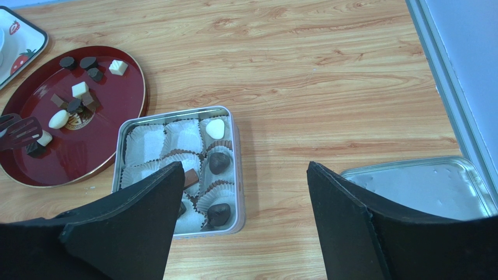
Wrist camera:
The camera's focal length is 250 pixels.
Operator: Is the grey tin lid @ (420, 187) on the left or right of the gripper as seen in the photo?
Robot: Right
